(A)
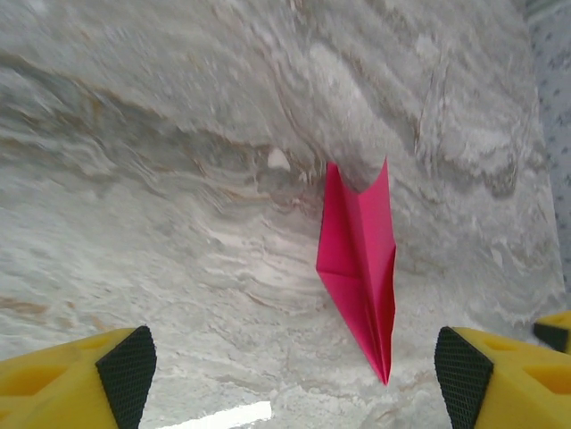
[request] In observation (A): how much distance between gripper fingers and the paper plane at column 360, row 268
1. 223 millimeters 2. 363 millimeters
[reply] 1.
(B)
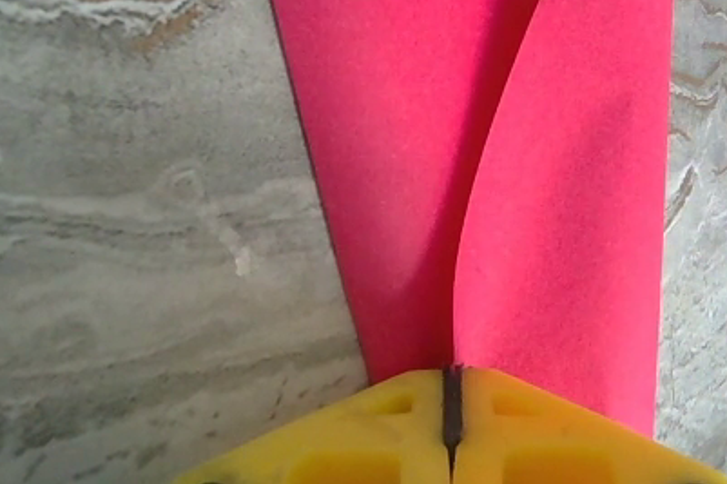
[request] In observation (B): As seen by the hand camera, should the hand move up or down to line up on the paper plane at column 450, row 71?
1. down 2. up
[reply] 2.
